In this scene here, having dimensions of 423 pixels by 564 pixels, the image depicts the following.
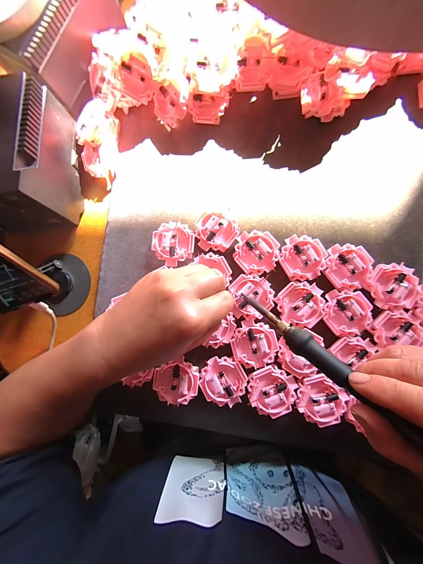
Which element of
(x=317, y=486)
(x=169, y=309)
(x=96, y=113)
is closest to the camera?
(x=169, y=309)

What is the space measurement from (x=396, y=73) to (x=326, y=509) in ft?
1.668

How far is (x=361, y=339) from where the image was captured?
0.236 m

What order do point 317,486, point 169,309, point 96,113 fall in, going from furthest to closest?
point 96,113
point 317,486
point 169,309

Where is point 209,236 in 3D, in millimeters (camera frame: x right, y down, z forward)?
(-3, -56, 256)

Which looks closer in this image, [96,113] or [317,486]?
[317,486]

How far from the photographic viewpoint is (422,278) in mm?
252

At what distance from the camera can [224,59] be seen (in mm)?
242

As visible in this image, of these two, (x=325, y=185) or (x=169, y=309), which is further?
(x=325, y=185)

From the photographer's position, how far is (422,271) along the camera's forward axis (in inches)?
9.86

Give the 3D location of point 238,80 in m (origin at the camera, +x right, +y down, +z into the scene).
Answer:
(0.033, -0.247, 0.255)

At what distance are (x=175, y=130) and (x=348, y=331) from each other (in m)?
0.337

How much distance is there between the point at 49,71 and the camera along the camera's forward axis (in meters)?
0.245

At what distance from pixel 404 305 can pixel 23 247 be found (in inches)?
18.84

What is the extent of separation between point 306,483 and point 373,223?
0.318 meters

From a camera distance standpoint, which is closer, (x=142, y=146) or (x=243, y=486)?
(x=243, y=486)

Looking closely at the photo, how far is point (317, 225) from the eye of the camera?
0.261 metres

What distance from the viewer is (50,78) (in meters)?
0.248

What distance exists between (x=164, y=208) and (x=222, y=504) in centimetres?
32.7

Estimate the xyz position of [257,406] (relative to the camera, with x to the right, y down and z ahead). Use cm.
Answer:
(5.2, 14.0, 23.5)

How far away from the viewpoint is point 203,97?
263 millimetres

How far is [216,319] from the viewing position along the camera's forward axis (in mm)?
173

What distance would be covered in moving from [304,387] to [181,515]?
16.7cm
